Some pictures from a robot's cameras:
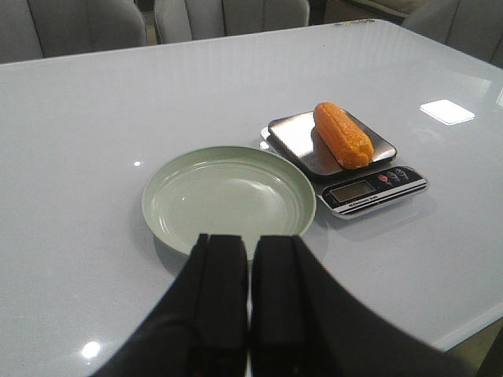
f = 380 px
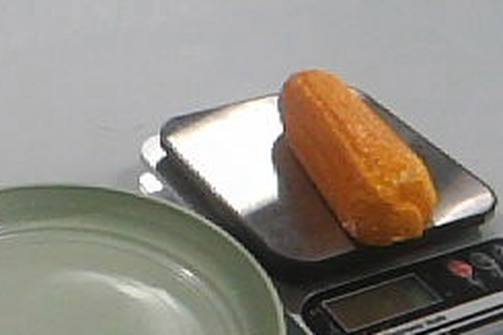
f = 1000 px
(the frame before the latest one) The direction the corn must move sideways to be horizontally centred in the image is left.
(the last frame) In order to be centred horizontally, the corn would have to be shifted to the left.
